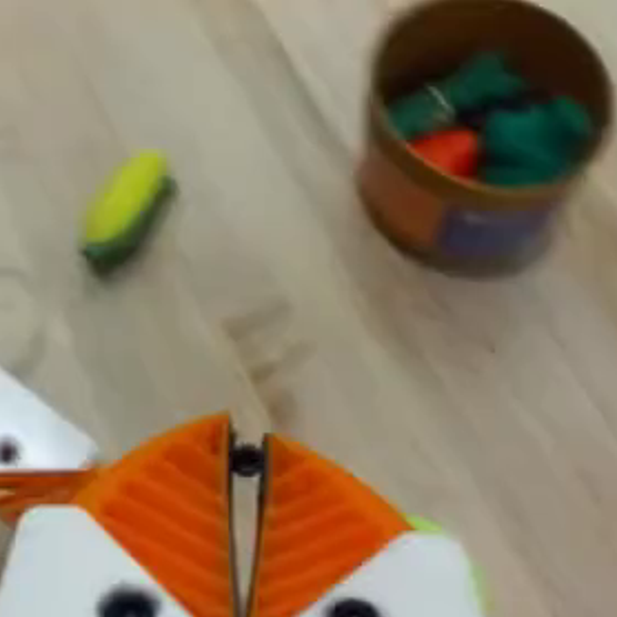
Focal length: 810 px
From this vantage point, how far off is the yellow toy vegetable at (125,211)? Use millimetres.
499 mm

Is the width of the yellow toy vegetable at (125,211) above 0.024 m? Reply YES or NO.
YES

